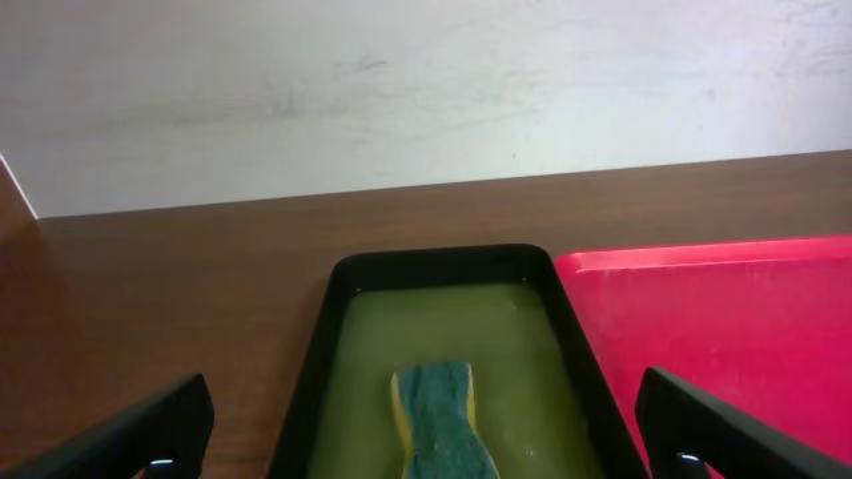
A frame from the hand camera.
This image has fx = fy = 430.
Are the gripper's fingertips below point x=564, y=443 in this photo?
no
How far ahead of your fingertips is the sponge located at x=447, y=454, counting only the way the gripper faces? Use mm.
90
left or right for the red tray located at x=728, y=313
right
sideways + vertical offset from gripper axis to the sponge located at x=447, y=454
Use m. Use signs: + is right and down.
[0.012, 0.137]
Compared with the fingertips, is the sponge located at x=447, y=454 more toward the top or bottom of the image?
bottom
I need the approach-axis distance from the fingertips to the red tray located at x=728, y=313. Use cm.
22.0
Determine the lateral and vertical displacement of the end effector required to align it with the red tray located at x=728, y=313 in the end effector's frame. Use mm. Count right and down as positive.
[248, 136]
